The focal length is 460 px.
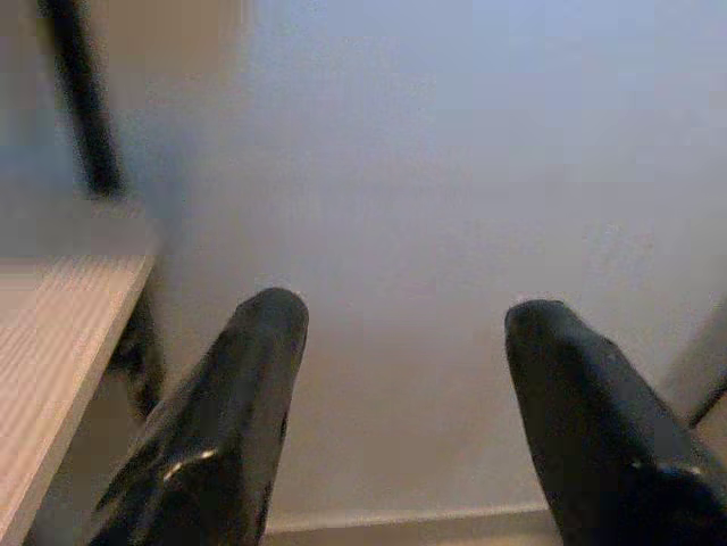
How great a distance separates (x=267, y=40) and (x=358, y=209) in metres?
0.158

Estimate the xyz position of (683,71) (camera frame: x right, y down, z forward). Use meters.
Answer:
(0.262, -0.172, 0.382)

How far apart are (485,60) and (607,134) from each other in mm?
142

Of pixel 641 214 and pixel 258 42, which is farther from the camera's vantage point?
pixel 641 214

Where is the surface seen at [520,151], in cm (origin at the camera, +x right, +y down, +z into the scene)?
(13.5, -11.1, 40.8)

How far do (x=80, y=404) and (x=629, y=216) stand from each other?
19.50 inches

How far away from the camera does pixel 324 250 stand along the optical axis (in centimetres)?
44.4

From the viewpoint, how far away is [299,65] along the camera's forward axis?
0.333 metres

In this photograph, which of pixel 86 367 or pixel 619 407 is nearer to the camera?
pixel 619 407

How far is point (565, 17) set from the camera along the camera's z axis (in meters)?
0.341

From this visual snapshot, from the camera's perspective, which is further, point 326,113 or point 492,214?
point 492,214

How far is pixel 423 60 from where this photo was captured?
1.130 ft

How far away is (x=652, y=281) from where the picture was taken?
0.536 m

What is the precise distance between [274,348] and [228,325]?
13 millimetres

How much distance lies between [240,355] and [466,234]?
0.408 meters

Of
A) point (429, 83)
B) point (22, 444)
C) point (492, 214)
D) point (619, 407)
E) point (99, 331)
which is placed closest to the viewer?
point (619, 407)

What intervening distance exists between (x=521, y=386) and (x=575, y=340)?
0.064 ft

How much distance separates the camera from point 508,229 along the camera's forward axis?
0.461 meters

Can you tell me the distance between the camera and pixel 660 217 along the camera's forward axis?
479 mm

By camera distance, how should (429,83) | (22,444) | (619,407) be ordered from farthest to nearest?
(429,83) > (22,444) > (619,407)

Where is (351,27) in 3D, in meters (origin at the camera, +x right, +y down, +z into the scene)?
(-0.012, -0.175, 0.322)

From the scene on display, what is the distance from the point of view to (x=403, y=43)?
13.17 inches

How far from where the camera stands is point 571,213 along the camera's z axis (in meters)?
0.460
